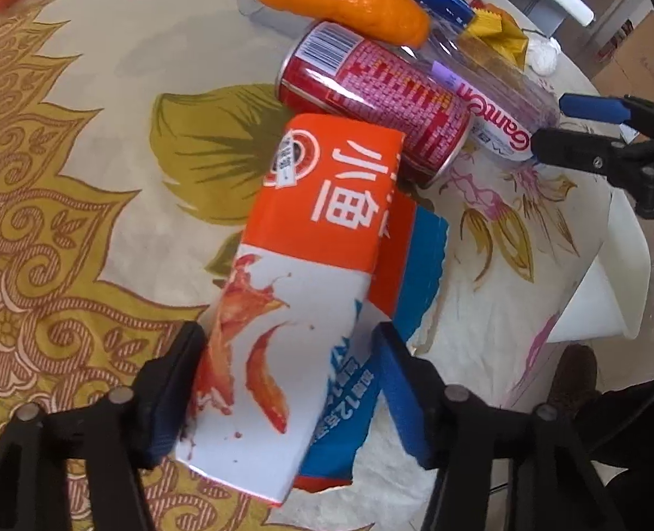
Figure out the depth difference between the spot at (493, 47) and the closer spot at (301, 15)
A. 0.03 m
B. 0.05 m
B.
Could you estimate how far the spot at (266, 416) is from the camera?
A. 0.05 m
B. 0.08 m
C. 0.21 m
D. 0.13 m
B.
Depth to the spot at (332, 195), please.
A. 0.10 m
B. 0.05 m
A.
